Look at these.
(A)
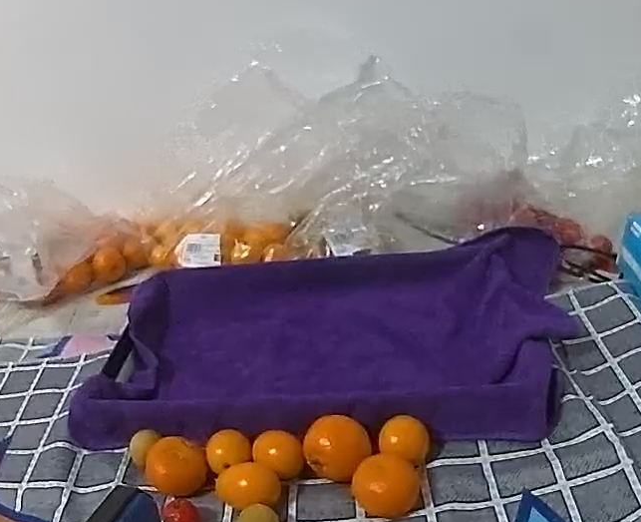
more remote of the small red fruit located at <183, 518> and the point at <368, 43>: The point at <368, 43>
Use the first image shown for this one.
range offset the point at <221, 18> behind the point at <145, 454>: 246 mm
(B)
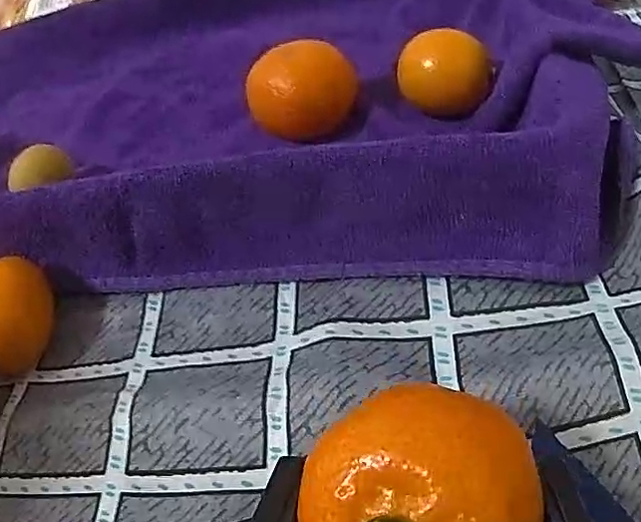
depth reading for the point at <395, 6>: 284 mm
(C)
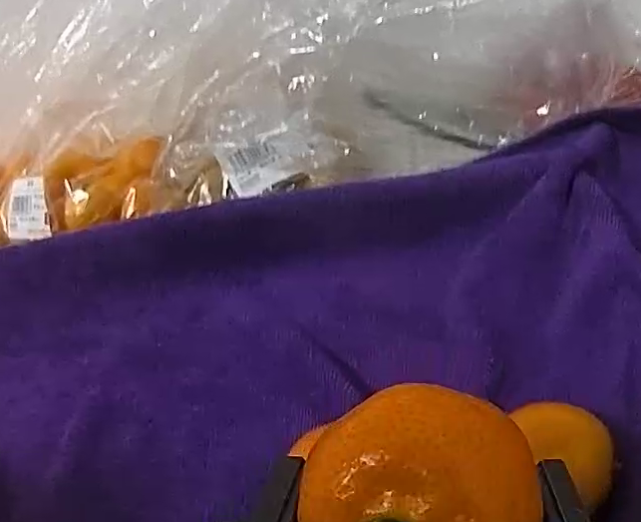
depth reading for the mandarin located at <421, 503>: 87 mm
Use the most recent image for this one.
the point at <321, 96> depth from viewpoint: 266 mm
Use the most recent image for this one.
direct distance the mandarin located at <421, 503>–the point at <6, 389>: 225 mm
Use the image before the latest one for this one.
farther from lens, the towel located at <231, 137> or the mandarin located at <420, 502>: The towel
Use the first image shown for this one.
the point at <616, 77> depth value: 632 mm
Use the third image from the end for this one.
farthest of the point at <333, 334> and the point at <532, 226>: The point at <532, 226>
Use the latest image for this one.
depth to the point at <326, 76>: 260 mm
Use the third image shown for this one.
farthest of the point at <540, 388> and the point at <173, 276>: The point at <173, 276>
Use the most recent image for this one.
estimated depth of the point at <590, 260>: 180 mm
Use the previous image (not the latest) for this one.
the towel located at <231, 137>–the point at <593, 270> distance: 143 mm
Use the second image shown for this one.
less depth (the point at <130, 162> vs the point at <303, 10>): The point at <130, 162>
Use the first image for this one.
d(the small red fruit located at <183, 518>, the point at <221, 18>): 514 mm
